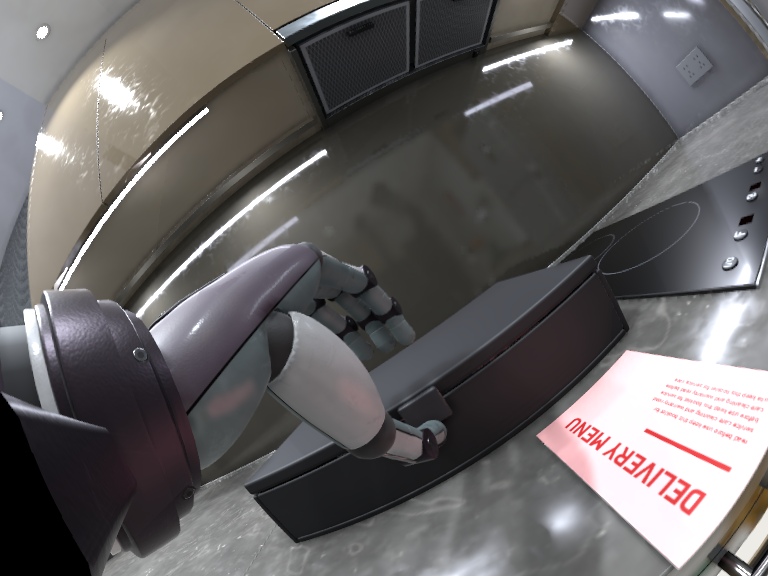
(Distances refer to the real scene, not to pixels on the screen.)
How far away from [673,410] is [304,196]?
0.740m

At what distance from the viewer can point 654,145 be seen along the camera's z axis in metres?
0.625

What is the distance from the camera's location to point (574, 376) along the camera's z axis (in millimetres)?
182

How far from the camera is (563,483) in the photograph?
0.109 m

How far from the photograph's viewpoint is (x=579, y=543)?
68 mm

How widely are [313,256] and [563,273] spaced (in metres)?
0.191

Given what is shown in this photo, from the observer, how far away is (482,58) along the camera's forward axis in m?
0.680

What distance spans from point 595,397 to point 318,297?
195 millimetres

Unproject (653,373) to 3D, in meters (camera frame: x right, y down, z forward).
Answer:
(0.166, 0.053, 0.119)

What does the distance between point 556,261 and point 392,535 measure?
0.671m

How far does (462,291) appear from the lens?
636 millimetres

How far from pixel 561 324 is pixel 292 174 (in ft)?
2.273

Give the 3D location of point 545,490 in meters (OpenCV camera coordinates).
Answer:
(0.087, 0.110, 0.114)

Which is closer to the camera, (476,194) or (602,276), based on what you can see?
(602,276)

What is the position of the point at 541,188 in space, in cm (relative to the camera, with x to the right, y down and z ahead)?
(40.3, -25.4, 64.1)

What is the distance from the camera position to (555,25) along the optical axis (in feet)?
2.022

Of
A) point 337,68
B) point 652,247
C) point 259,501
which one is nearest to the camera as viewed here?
point 259,501

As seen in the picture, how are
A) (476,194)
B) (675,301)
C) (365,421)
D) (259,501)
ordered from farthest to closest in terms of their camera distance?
(476,194) → (259,501) → (675,301) → (365,421)

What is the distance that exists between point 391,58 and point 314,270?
716 millimetres

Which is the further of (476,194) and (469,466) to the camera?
(476,194)

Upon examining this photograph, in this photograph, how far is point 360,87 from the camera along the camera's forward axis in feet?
2.006

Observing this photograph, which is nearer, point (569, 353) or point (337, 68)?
point (569, 353)

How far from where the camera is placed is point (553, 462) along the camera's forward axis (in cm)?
13.0
